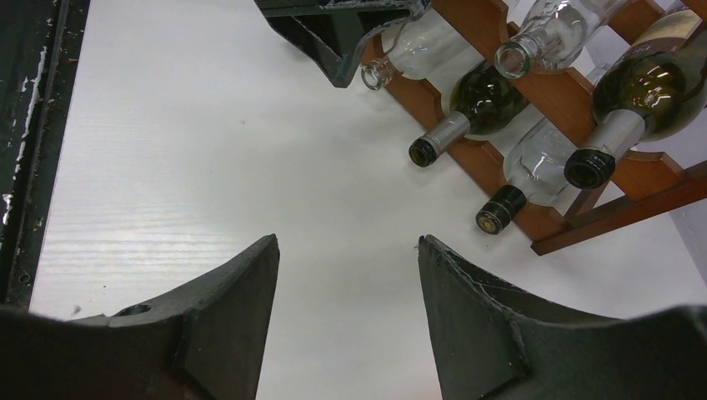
Query: If this photo were rotated 180 degrees, which side would the wine bottle at pixel (534, 162) be on, right or left?
Result: Left.
Query: In the camera's view, shifting the gripper which way, left or right, would narrow the sideways gap to the wine bottle at pixel (534, 162)?
Result: Right.
